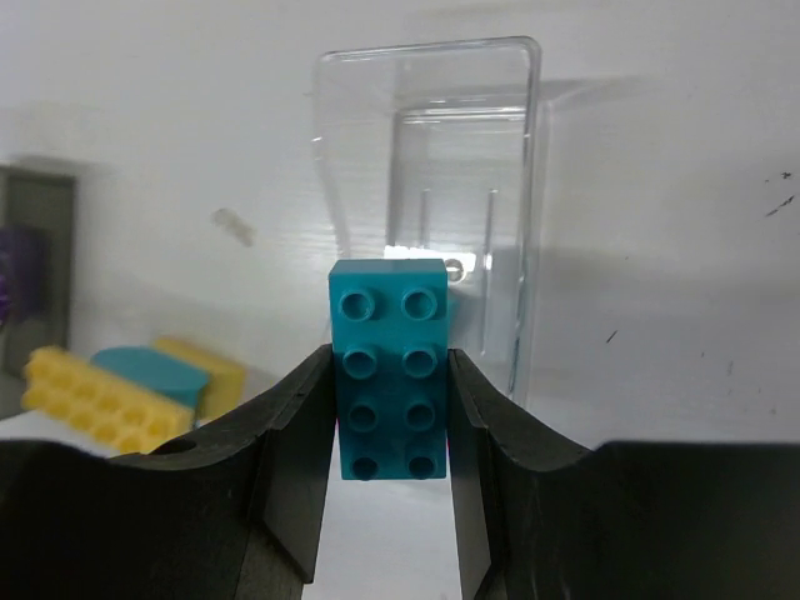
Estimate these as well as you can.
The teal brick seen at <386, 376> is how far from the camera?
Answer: Around 0.137 metres
